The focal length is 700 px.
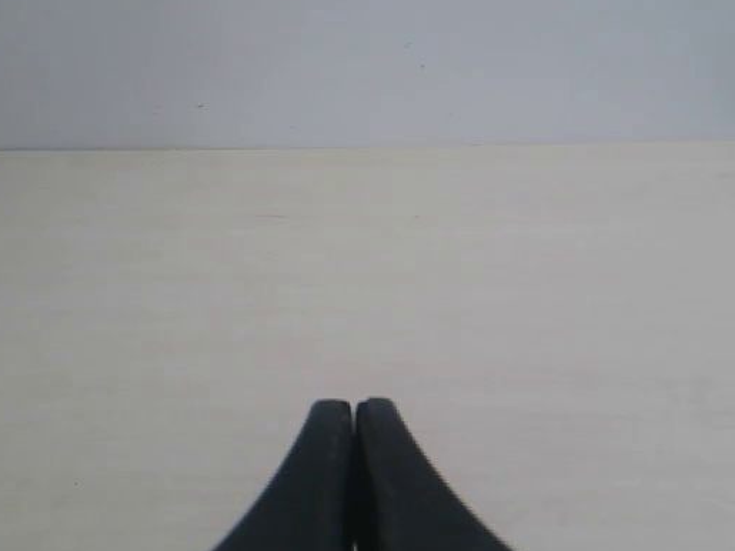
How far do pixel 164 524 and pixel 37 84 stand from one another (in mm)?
479

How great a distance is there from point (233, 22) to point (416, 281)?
0.301 meters

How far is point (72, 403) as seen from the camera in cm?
39.0

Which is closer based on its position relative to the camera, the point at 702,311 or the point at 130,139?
the point at 702,311

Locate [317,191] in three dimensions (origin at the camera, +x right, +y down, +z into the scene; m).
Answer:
(-0.044, -0.073, 0.611)

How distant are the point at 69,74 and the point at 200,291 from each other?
0.297 m

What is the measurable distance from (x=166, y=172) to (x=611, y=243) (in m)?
0.389

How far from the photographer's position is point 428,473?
3.63 inches

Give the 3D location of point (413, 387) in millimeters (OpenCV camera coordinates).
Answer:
(26, 64, 404)

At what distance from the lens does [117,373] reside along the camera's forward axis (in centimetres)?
41.0

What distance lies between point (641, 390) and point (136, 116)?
0.503 metres

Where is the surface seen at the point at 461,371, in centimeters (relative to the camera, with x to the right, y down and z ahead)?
(5.5, 5.6, 41.6)

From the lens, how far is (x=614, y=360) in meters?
0.427

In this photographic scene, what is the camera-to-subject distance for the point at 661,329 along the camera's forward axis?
0.453 metres

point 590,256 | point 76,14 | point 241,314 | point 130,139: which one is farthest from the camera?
point 130,139

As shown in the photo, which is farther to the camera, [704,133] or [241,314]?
[704,133]

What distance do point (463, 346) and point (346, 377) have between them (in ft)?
0.253

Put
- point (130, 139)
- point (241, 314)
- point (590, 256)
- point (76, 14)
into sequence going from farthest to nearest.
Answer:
point (130, 139)
point (76, 14)
point (590, 256)
point (241, 314)

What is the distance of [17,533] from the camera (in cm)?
32.0

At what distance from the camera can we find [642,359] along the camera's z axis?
42.8 cm

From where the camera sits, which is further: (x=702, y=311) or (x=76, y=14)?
(x=76, y=14)

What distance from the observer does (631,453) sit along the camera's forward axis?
36.6 cm

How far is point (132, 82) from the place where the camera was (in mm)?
644
